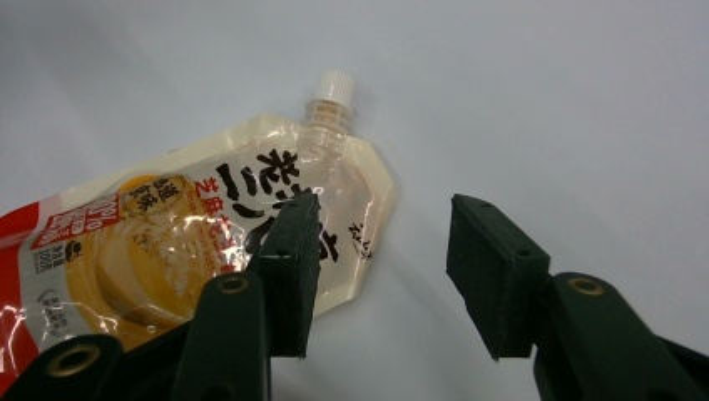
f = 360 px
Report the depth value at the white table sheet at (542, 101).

about 182 millimetres

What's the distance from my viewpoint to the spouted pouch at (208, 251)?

about 135 millimetres

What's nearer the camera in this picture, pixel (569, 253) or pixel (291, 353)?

pixel (291, 353)

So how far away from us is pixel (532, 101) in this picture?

about 182 millimetres

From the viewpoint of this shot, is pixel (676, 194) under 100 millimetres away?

no

